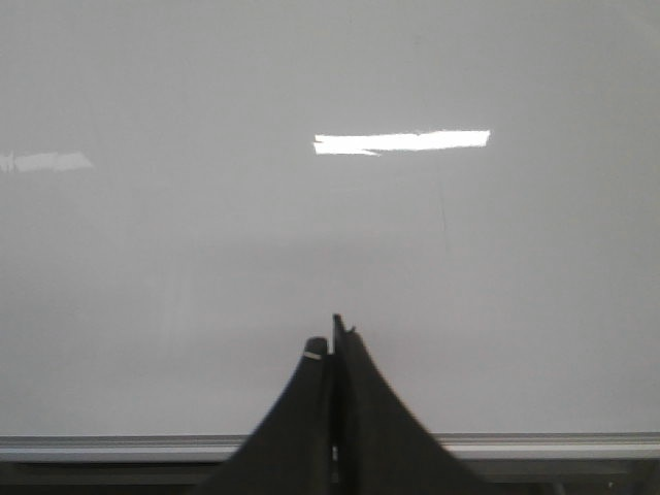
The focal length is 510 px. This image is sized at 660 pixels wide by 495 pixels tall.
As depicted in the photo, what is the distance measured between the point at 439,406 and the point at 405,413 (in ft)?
0.994

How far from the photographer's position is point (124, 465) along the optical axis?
15.12 inches

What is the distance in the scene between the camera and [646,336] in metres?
0.350

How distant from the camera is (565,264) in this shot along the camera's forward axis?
344 millimetres

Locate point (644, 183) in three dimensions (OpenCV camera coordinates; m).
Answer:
(0.208, -0.034, 0.336)

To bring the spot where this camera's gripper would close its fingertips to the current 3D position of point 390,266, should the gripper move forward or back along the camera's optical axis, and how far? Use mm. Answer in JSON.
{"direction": "forward", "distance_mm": 233}

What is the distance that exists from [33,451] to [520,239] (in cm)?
37.9

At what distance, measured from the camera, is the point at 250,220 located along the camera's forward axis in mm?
350

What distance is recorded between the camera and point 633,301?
0.347 metres

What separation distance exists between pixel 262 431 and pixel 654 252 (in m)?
0.350

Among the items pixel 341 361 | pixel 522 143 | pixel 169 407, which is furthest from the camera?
pixel 169 407

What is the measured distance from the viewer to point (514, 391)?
35.7 cm

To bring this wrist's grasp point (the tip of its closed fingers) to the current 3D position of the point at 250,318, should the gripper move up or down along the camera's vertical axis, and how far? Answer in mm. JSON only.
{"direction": "down", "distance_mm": 26}

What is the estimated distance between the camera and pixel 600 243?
34.1 cm

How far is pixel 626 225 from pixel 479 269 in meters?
0.100

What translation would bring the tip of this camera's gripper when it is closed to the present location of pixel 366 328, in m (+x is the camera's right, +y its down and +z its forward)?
(0.025, 0.033, 0.239)

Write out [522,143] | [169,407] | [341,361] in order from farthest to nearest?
[169,407]
[522,143]
[341,361]

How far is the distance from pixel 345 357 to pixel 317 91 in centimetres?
26.8

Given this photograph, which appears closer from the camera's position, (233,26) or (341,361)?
(341,361)

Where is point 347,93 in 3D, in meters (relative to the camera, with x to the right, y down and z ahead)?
(0.013, -0.095, 0.338)

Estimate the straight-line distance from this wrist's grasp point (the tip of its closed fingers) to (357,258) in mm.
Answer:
235

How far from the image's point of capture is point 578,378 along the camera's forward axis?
355 mm

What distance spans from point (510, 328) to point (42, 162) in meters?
0.343

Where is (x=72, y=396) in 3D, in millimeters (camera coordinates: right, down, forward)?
(-185, 117, 372)

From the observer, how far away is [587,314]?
348 millimetres

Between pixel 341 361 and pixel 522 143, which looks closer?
pixel 341 361
